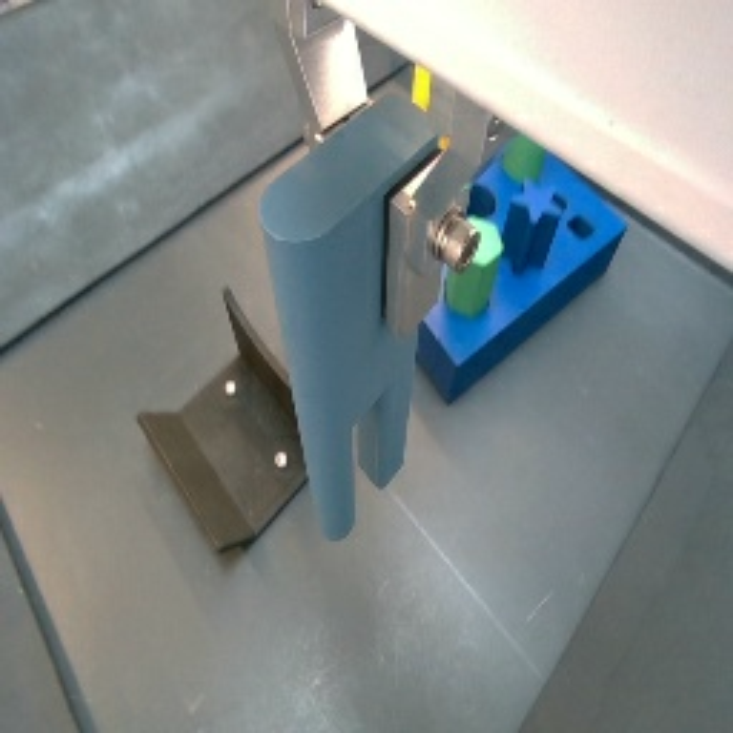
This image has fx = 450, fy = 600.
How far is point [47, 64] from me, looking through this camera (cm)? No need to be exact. 46 cm
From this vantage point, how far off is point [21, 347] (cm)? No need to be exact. 45 cm
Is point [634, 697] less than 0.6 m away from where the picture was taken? yes
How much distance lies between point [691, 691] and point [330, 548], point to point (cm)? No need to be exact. 24 cm
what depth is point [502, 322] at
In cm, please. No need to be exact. 39 cm
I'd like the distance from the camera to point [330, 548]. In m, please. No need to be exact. 0.36 m
